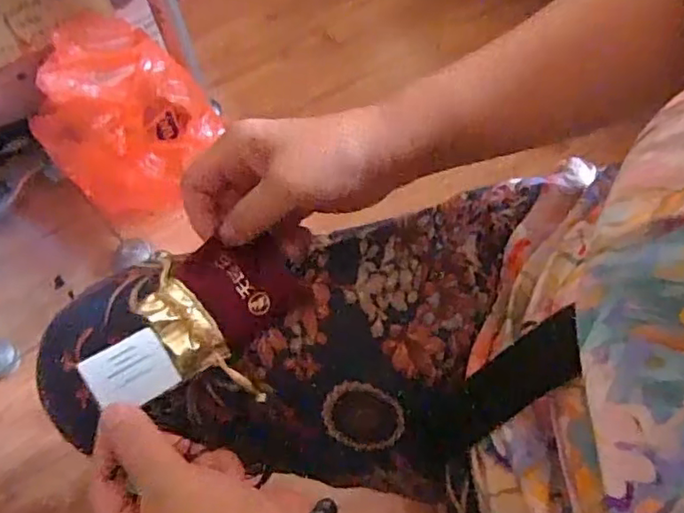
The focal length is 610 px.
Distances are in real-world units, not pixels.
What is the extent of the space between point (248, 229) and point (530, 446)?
190mm

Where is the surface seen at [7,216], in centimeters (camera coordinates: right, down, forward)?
(-53.2, -6.3, 96.7)

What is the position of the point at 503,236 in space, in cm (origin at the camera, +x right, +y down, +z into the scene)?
(10.6, -1.3, 40.6)

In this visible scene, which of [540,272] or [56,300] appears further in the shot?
[56,300]

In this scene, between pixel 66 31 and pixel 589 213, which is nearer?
pixel 589 213

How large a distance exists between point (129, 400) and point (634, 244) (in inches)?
9.50

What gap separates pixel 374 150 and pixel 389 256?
0.251 feet

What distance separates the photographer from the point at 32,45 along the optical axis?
82.1 cm

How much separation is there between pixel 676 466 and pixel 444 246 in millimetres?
189

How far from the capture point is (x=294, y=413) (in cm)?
36.6

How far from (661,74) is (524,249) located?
0.12 meters

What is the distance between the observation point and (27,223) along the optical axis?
95.9cm

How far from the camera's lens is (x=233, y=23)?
44.59 inches

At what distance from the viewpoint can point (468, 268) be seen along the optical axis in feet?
1.27

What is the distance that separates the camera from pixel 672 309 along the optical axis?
241 millimetres

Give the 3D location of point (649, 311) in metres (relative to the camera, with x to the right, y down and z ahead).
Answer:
(0.122, 0.022, 0.248)

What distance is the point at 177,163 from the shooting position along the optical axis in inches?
30.64

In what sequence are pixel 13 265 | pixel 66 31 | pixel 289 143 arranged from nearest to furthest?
1. pixel 289 143
2. pixel 66 31
3. pixel 13 265

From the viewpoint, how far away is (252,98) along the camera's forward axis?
1.01 meters

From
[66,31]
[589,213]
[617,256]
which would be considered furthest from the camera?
[66,31]

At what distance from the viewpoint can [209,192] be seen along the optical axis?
0.35 meters

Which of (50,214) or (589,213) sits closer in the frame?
(589,213)

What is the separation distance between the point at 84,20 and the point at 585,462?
0.82m
